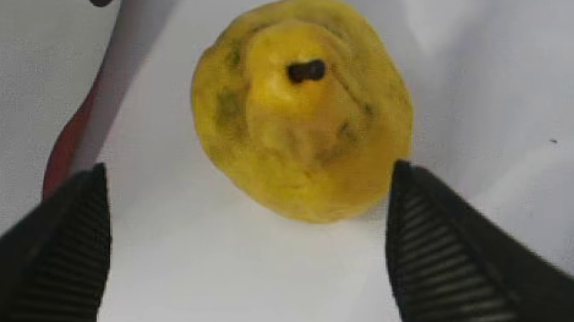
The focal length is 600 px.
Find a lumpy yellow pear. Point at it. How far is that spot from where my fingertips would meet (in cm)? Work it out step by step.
Where the fingertips would meet: pixel (246, 204), depth ≈ 12.1 cm
Lumpy yellow pear: pixel (302, 108), depth ≈ 14.4 cm
Ahead = object depth − fingertip depth = 14.4 − 12.1 = 2.3 cm
Right of the fingertips ≈ 1.3 cm
Down from the fingertips ≈ -1.8 cm
Total distance = √(ahead² + right² + down²) = √(2.3² + 1.3² + (-1.8)²) = 3.2 cm
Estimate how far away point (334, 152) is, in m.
0.161
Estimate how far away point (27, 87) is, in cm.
19.4
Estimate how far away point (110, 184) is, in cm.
23.3
